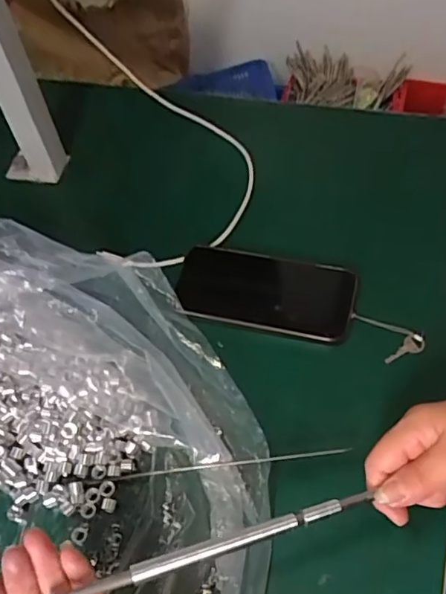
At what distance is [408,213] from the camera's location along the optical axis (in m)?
0.636

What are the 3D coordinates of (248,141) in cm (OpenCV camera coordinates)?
(2.8, -15.1, 61.9)

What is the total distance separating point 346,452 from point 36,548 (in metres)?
0.227

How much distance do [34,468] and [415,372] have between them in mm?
323

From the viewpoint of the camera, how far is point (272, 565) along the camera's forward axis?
0.362 metres

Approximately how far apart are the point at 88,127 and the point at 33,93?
0.130m

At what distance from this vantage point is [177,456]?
0.423 metres

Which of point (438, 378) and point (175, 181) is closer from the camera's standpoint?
point (438, 378)

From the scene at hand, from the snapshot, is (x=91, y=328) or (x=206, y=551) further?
(x=91, y=328)

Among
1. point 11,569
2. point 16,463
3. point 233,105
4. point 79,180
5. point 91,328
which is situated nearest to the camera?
point 11,569

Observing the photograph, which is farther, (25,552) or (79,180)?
(79,180)

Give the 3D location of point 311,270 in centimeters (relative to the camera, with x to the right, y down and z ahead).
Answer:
(8.1, -2.0, 51.0)

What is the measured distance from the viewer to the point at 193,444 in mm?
410

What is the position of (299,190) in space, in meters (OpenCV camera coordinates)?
(0.085, -0.109, 0.642)

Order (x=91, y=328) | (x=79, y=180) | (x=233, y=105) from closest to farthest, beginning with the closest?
(x=91, y=328) → (x=233, y=105) → (x=79, y=180)

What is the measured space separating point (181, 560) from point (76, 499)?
13.6 centimetres

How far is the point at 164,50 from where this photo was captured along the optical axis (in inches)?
59.57

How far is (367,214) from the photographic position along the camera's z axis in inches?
25.45

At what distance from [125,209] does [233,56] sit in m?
1.063

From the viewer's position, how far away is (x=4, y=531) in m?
0.403

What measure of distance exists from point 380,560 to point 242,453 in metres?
0.130

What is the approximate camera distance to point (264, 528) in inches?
12.43

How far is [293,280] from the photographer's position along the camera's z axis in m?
0.512
